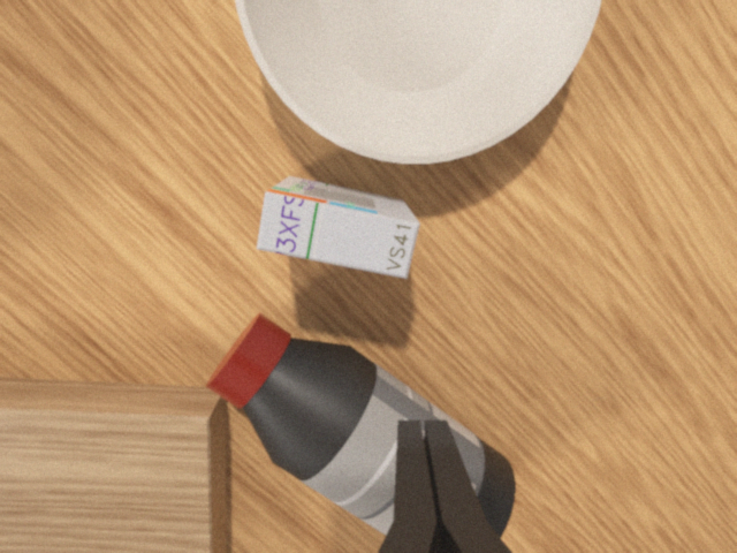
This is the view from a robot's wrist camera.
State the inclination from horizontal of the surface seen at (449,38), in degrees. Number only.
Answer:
0
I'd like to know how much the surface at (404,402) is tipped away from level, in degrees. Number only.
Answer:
73
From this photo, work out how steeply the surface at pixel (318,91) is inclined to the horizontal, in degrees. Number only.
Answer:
49
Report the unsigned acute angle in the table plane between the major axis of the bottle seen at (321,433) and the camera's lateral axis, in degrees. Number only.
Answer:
38
